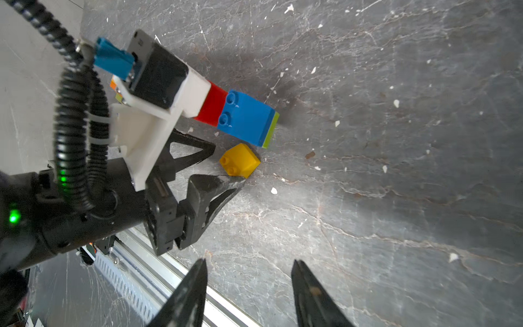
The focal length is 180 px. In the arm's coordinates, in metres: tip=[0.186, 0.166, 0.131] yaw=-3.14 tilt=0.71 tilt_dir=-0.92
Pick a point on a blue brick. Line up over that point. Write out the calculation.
Blue brick: pixel (246, 118)
Spot straight below the gripper: (303, 221)
Error right in the picture ≈ -0.030 m
Error up in the picture ≈ 0.091 m
Picture right, in the arm's axes = (cos(yaw), sin(yaw)) = (cos(-3.14), sin(-3.14)) = (-1.000, -0.002)
Picture up, in the arm's axes = (-sin(yaw), cos(yaw)) = (0.002, -1.000)
Move = error right × picture right + error up × picture up = -0.030 × (-1.000, -0.002) + 0.091 × (0.002, -1.000) = (0.030, -0.091) m
New position = tip + move = (0.186, 0.166) + (0.030, -0.091) = (0.216, 0.075) m
Distance to move = √(0.030² + (-0.091)²) = 0.096 m
Lined up already (within 0.02 m)? 0.096 ≥ 0.02, so no
